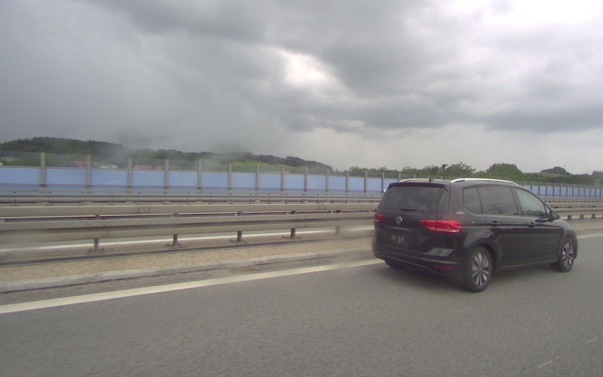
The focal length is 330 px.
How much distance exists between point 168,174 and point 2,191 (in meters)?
7.64

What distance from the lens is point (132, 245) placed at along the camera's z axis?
20.5 ft

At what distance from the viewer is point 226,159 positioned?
2206cm

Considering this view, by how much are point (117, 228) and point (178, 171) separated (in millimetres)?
15720

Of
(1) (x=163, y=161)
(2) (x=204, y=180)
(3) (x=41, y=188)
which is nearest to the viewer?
(3) (x=41, y=188)

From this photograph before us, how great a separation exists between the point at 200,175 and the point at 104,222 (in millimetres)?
16050

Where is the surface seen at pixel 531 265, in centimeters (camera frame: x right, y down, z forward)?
(456, 146, 648)

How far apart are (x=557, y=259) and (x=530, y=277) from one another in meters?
2.24

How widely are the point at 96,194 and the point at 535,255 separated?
1882cm

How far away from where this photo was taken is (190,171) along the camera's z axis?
826 inches

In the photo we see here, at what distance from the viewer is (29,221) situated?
16.7 ft

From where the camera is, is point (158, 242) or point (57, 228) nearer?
point (57, 228)

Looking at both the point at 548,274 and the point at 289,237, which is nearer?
the point at 289,237

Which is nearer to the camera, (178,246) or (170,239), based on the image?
(178,246)

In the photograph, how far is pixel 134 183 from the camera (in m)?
19.4

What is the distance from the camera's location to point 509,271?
5.90 meters

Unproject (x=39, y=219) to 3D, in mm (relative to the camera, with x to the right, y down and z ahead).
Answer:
(-4434, 498, 5572)

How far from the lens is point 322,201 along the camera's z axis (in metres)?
23.9

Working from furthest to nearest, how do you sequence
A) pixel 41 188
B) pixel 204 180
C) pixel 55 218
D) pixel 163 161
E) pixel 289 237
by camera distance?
pixel 204 180, pixel 163 161, pixel 41 188, pixel 55 218, pixel 289 237

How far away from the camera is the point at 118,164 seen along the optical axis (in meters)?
19.0

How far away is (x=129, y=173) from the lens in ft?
63.0

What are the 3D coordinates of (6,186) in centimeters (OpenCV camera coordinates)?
(-1395, -11, 1557)

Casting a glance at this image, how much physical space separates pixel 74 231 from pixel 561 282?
7.95m
